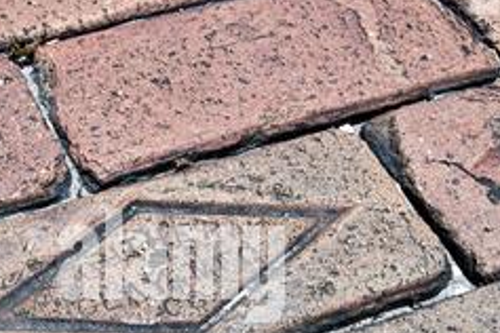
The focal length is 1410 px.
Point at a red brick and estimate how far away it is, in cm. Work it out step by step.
Pixel: (254, 68)
Opposite edges: (55, 106), (465, 30)
Apparent size = √((465 − 55)² + (106 − 30)²) = 417 px
Real size ≈ 18.1 cm
Depth = focal length × real size ÷ apparent size = 1410 × 18.1 ÷ 417 = 61.2 cm
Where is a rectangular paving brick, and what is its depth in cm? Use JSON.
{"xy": [152, 285], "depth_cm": 55.4}
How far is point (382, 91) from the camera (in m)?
0.61
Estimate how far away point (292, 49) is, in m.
0.62
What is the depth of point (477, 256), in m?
0.56
